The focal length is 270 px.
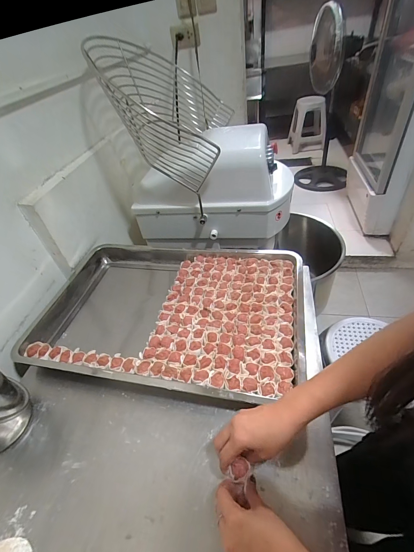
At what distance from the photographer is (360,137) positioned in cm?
189.7

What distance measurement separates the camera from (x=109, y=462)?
1.450 ft

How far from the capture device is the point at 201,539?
1.191 feet

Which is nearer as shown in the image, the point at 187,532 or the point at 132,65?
the point at 187,532

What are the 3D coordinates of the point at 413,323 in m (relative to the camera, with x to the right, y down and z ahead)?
(0.259, 0.060, 0.343)

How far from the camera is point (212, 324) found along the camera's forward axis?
1.891 ft

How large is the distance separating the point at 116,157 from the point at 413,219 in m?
1.52

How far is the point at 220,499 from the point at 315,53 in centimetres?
168.5

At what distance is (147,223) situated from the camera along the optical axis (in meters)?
0.94

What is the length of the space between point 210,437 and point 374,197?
1638 mm

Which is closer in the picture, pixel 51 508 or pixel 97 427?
pixel 51 508

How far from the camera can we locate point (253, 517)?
1.054 ft

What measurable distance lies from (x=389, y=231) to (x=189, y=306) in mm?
1601

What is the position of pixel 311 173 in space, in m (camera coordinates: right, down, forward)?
(0.944, -0.925, 2.477)

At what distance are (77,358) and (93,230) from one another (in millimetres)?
429

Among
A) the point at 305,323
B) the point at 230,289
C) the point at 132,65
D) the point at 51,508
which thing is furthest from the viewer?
the point at 132,65

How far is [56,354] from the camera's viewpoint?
569 millimetres

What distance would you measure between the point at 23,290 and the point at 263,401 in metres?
0.60

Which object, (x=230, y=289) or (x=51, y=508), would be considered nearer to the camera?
(x=51, y=508)

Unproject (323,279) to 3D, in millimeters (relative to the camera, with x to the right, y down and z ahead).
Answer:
(401, 11, 944)

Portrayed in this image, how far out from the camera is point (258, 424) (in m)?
0.36

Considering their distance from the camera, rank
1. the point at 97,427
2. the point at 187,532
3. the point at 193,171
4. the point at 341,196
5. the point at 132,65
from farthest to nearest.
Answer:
the point at 341,196, the point at 132,65, the point at 193,171, the point at 97,427, the point at 187,532

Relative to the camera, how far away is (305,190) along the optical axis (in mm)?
2364
